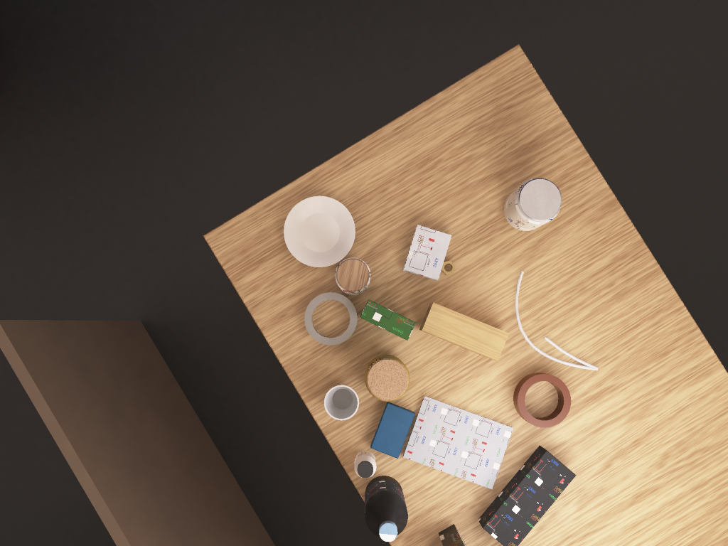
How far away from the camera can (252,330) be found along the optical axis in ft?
7.759

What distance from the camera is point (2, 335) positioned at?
56.68 inches

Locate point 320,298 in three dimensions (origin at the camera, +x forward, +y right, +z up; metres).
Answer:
(1.685, -0.085, -0.051)

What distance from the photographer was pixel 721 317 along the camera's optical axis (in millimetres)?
2369

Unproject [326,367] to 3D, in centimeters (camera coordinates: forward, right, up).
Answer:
(170.1, -7.5, -18.9)

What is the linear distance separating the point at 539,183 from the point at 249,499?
1270mm

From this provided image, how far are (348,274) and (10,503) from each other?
4.469 ft

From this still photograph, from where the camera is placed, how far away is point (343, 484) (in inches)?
92.17

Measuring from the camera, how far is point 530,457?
1683 mm

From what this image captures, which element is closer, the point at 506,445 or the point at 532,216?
the point at 532,216

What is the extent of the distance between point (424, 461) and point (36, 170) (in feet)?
4.656

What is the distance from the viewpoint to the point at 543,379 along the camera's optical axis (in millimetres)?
1652

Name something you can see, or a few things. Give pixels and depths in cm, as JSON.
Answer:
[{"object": "bottle", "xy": [385, 507], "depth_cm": 146.7}, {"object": "box", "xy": [427, 252], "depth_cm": 168.8}]

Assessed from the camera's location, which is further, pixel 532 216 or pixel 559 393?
pixel 559 393

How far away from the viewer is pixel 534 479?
1622mm

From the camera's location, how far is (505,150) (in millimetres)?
1726

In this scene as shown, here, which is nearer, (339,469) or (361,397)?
(361,397)

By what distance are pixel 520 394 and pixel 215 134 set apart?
1.212 meters
